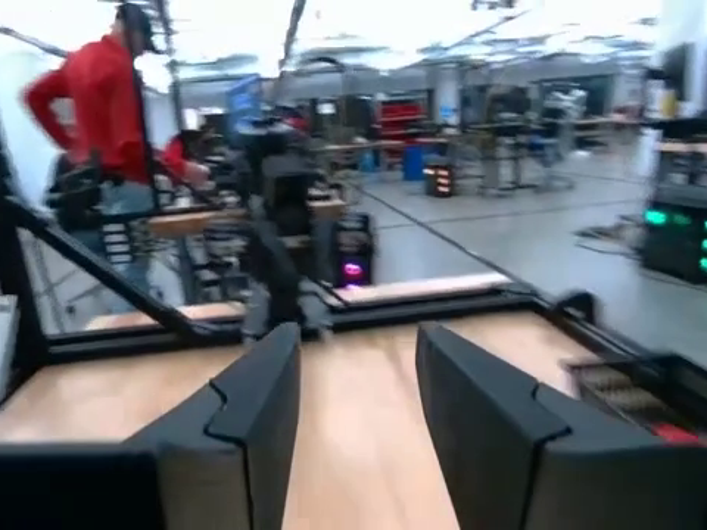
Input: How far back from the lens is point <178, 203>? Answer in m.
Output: About 2.13m
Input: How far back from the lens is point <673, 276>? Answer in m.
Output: About 3.48m
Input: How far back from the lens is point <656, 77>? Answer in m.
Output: About 4.19m
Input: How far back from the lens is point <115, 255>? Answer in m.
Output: About 1.95m
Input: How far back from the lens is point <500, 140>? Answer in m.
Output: About 5.80m
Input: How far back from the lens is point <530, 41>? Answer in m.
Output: About 5.39m
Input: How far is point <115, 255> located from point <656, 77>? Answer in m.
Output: About 4.47m
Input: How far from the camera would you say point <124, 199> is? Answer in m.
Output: About 1.98m
